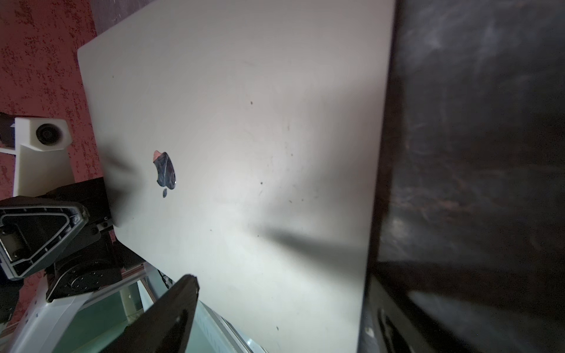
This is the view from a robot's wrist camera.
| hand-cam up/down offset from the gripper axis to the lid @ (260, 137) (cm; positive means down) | -5.8 |
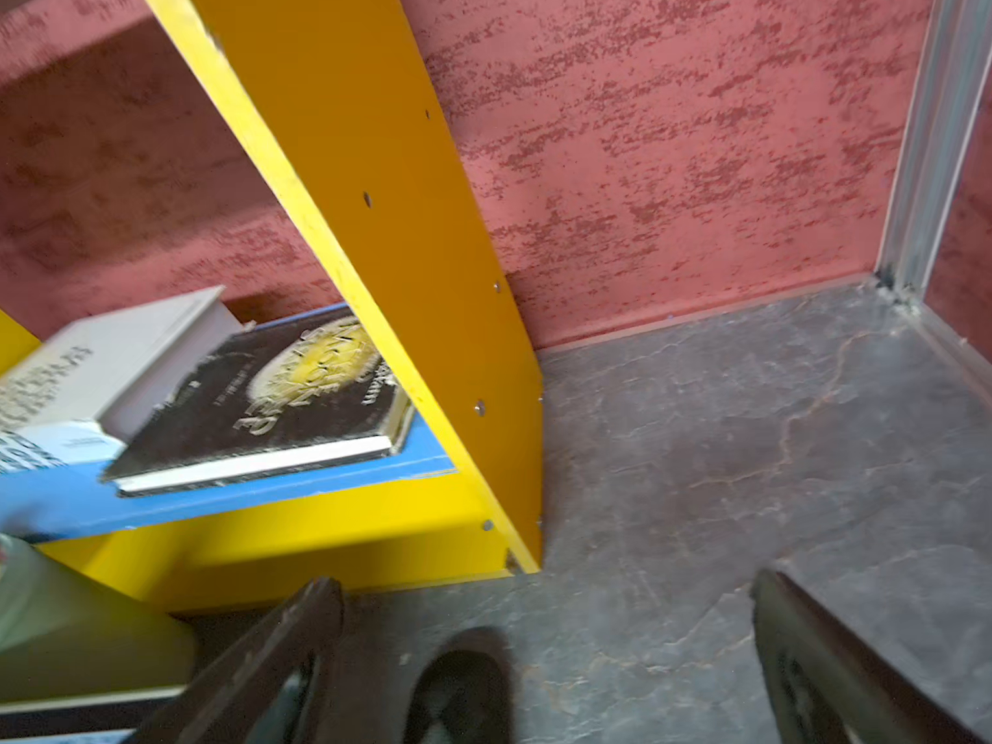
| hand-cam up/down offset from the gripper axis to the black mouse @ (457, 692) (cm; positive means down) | 19.7 |
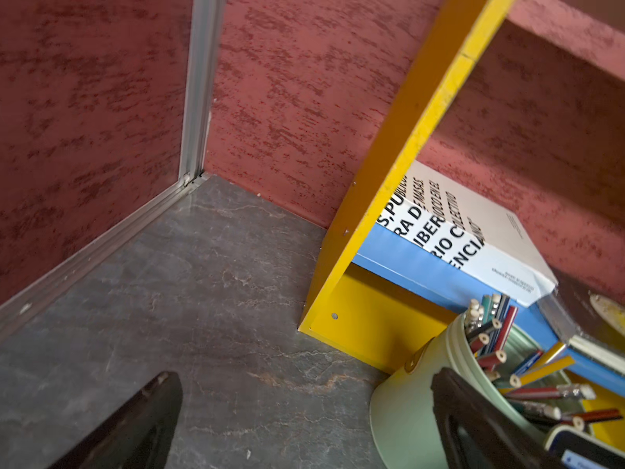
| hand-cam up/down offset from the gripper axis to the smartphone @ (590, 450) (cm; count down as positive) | 9.6 |
